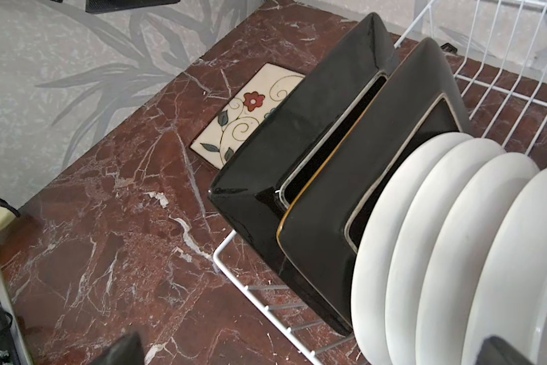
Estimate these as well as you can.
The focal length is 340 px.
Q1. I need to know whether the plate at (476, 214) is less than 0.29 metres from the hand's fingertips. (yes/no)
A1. Yes

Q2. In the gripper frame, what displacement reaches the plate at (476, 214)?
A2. Right: 0.113 metres / down: 0.042 metres / forward: 0.117 metres

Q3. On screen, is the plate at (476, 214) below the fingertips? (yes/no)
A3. No

